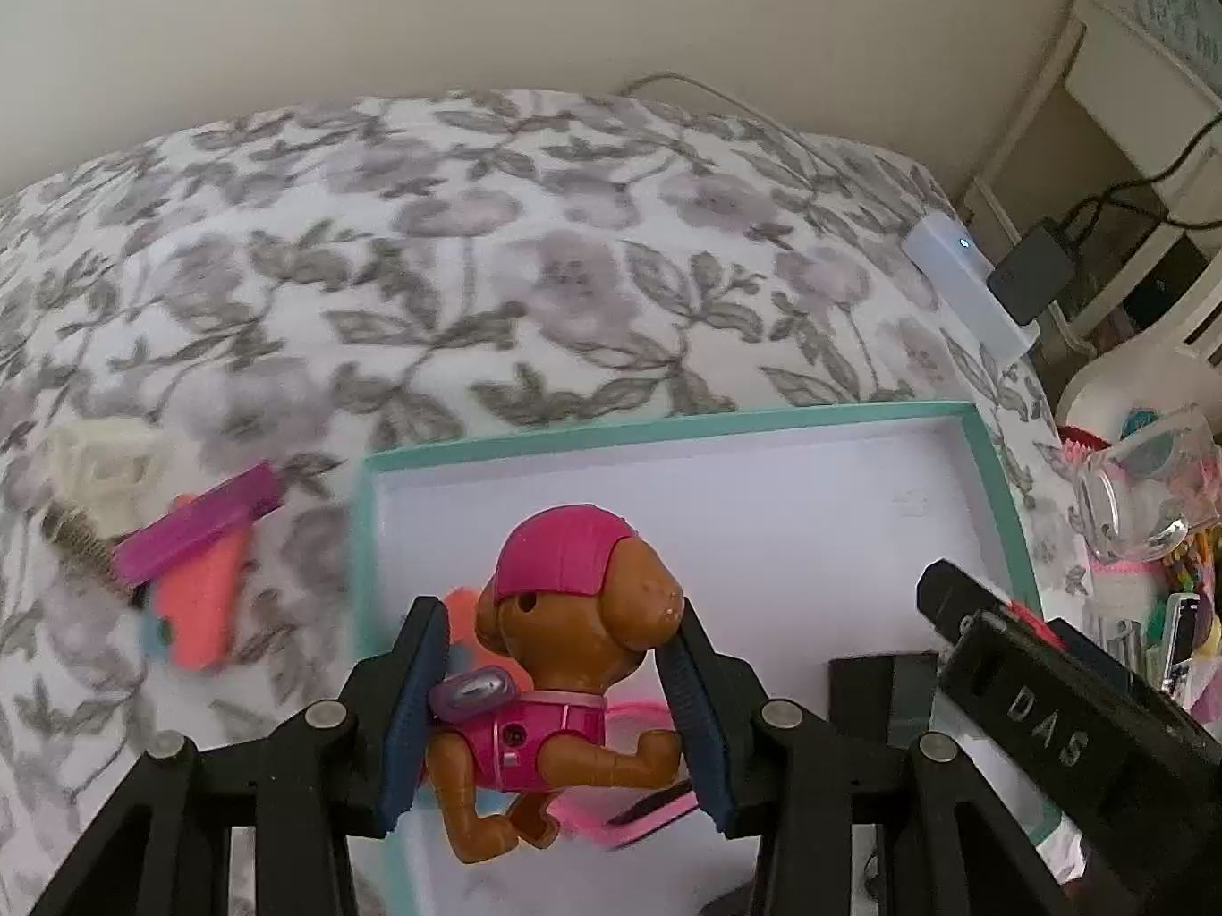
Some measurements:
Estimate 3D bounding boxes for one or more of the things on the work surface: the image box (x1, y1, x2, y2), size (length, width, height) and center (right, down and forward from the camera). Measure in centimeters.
- coral plastic object: [151, 521, 251, 670]; [6.2, 3.5, 2.0]; [-15.9, 5.3, 16.7] cm

